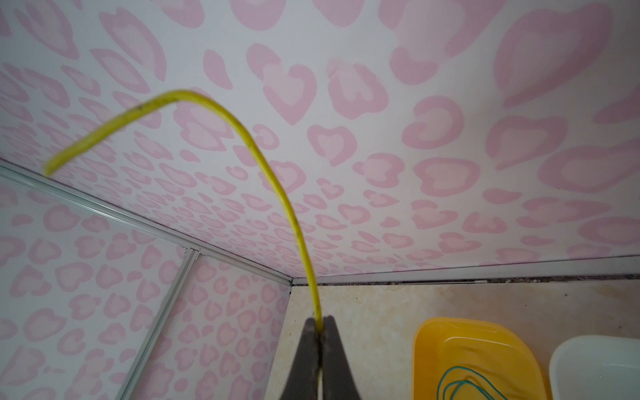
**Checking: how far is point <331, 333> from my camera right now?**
80mm.

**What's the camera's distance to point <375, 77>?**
193mm.

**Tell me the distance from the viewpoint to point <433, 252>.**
433mm.

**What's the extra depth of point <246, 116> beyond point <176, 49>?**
49mm.

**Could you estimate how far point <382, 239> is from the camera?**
443mm.

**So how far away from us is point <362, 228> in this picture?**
430mm.

